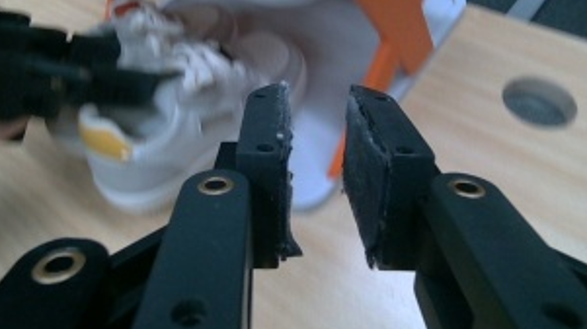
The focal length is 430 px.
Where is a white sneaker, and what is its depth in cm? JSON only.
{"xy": [153, 143], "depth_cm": 22.9}
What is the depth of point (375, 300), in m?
0.229
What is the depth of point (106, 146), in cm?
22.1
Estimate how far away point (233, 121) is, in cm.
25.7
